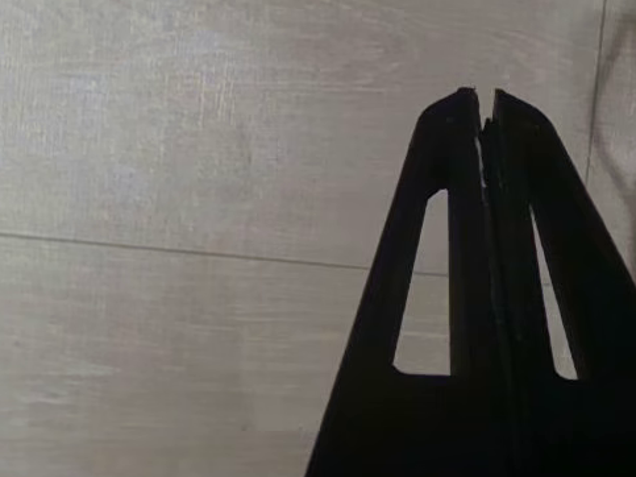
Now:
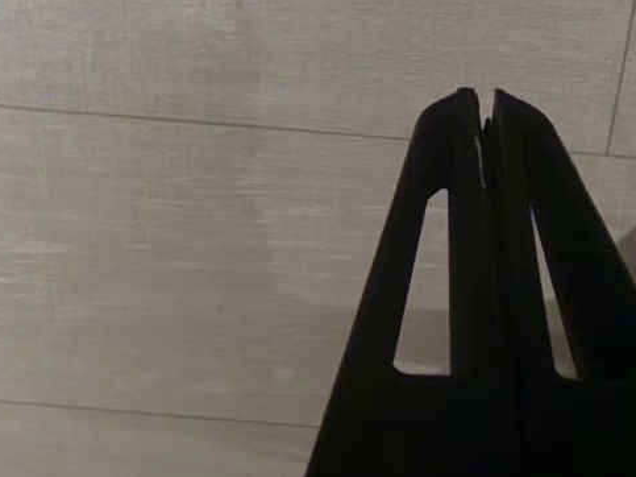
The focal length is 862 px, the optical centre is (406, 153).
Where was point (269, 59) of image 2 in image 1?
[299, 203]
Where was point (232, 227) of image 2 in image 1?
[258, 350]
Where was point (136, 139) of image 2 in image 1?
[185, 270]
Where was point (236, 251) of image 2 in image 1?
[260, 372]
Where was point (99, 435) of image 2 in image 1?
out of view
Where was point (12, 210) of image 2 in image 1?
[72, 333]
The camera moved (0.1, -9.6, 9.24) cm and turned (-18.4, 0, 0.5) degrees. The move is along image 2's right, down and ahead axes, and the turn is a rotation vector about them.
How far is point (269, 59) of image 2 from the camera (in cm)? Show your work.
In image 1: (299, 203)
Lens distortion: small
With the camera's turn undone = (299, 203) rotated by (18.4, 0, -0.5) degrees = (295, -78)
Shift in y = -78 - 59 = -137 px
Pixels from centre = -78 - 153 = -231 px
Depth = (focal length × move down - pixels from centre × move ahead) / shift = (862 × (-9.6) - (-231) × 9.24) / (-137) = (-8275.2 - (-2134.44)) / (-137) = -6140.76 / (-137) = 44.8 cm
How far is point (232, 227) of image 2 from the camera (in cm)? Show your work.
In image 1: (258, 350)
Lens distortion: small
With the camera's turn undone = (258, 350) rotated by (18.4, 0, -0.5) degrees = (262, 71)
Shift in y = 71 - 227 = -156 px
Pixels from centre = 71 - 153 = -82 px
Depth = (focal length × move down - pixels from centre × move ahead) / shift = (862 × (-9.6) - (-82) × 9.24) / (-156) = (-8275.2 - (-757.68)) / (-156) = -7517.52 / (-156) = 48.2 cm
